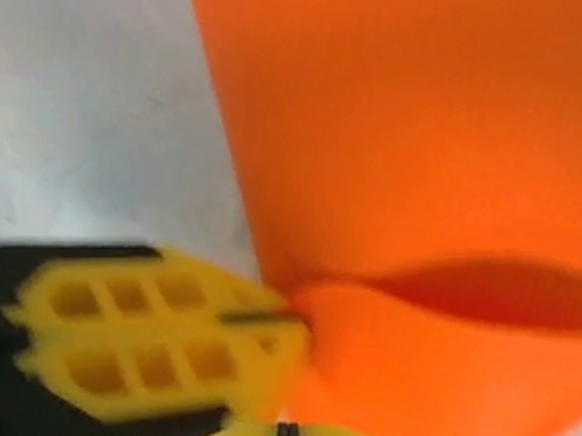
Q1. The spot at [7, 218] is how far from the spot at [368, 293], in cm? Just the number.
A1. 17.2

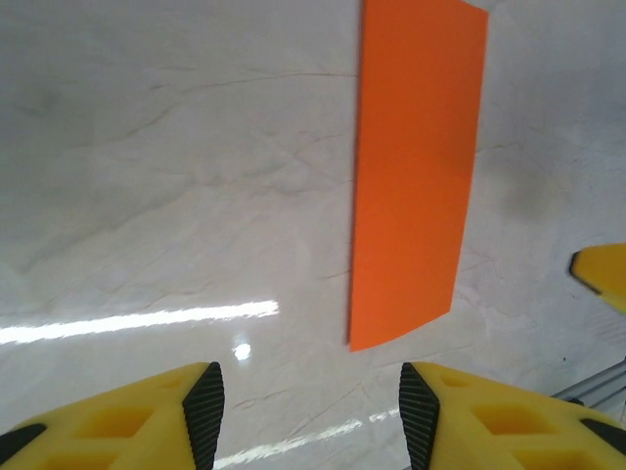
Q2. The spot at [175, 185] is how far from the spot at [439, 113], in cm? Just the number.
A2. 15.4

